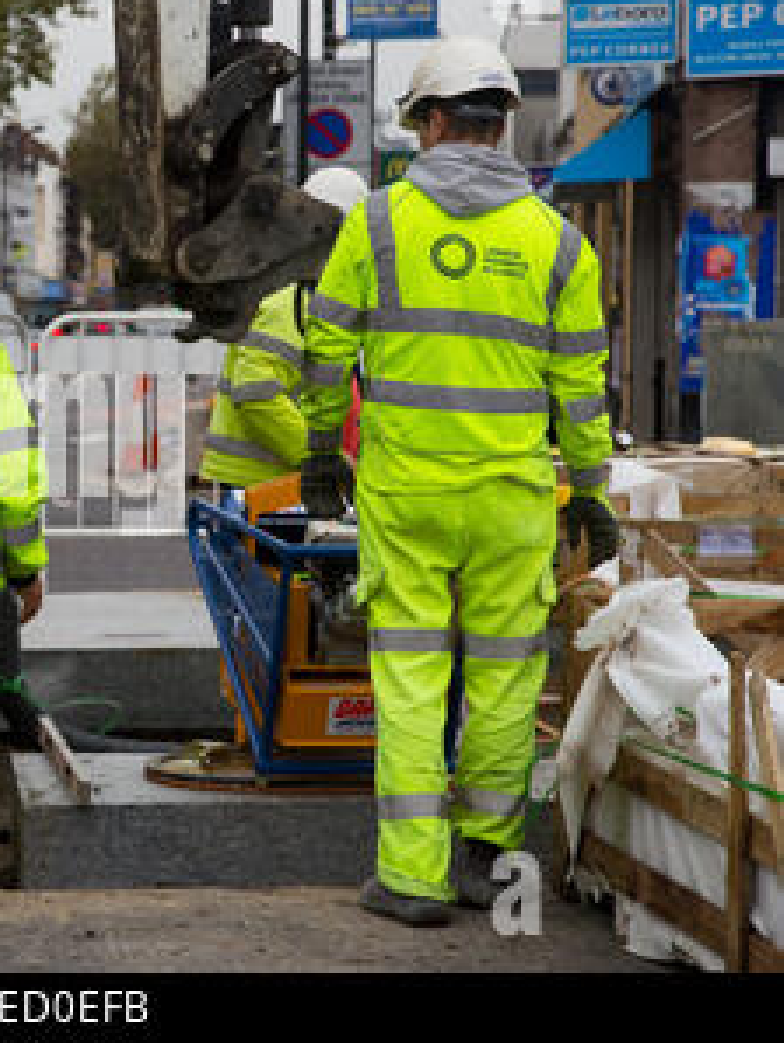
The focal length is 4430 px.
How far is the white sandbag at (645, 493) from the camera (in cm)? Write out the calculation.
Edges: (608, 490), (681, 490)
Physical size ≈ 23.4 cm
Size in the image = 681 - 608 = 73 px
Depth = focal length * physical size / size in the image = 4430 * 23.4 / 73 = 1420.0 cm
